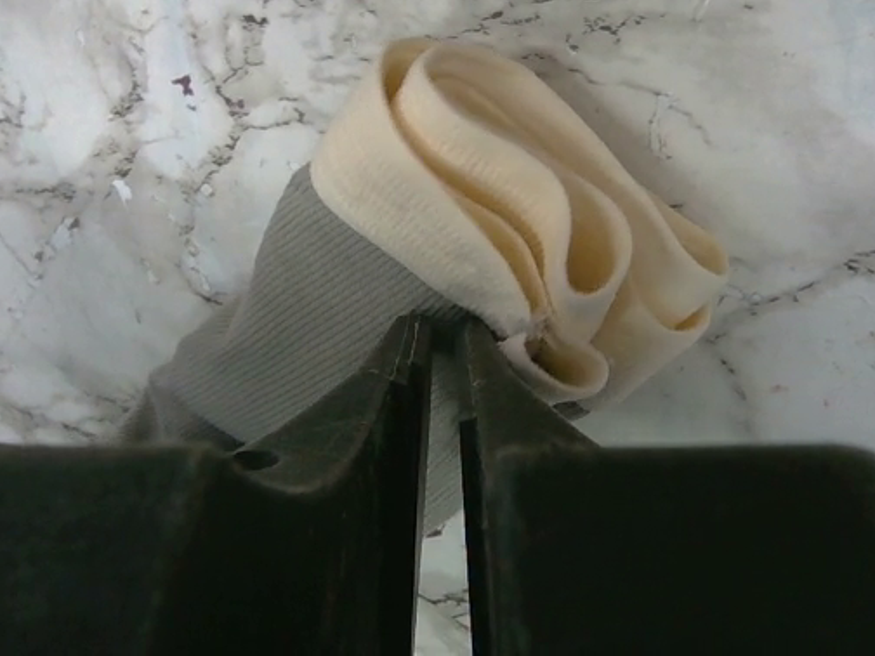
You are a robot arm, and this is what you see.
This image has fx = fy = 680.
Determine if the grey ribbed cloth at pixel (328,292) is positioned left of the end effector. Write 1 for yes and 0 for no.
1
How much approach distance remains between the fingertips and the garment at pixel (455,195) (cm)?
0.8 cm
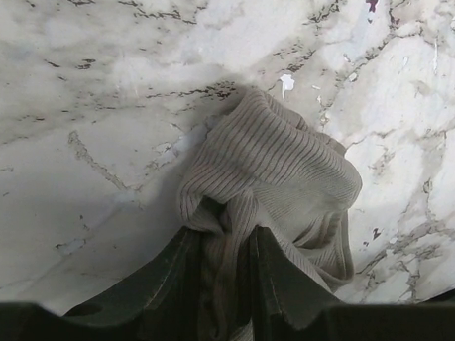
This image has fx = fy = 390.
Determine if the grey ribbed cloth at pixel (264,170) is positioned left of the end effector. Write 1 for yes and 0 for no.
0
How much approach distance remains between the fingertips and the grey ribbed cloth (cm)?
1.1 cm
